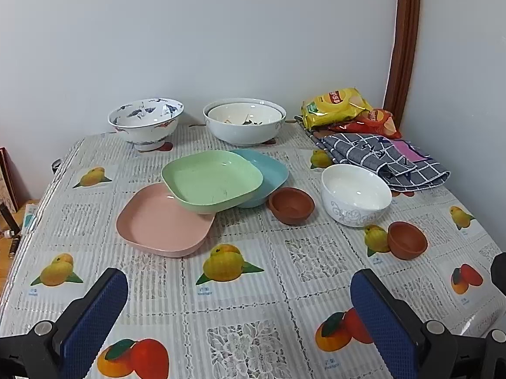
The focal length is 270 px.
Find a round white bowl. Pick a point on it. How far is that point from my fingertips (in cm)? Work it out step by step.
Where the fingertips would meet: at (239, 264), depth ≈ 13.1 cm
Round white bowl: at (262, 111), depth ≈ 66.7 cm
Ahead = object depth - fingertip depth = 66.7 - 13.1 = 53.6 cm
Right of the fingertips ≈ 5.8 cm
Down from the fingertips ≈ -25.1 cm
Straight-line distance = √(ahead² + right² + down²) = √(53.6² + 5.8² + (-25.1)²) = 59.5 cm
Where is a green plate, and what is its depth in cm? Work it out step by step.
Position in the image: (209, 181)
Opposite edges: (171, 192), (256, 168)
Apparent size = √((256 - 171)² + (192 - 168)²) = 88 px
Real size ≈ 13.8 cm
Depth = focal length · real size / apparent size = 270 · 13.8 / 88 = 42.3 cm
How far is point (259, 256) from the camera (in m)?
0.36
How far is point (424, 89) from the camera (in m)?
0.63
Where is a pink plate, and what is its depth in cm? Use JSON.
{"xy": [153, 222], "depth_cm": 39.2}
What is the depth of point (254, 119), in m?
0.68
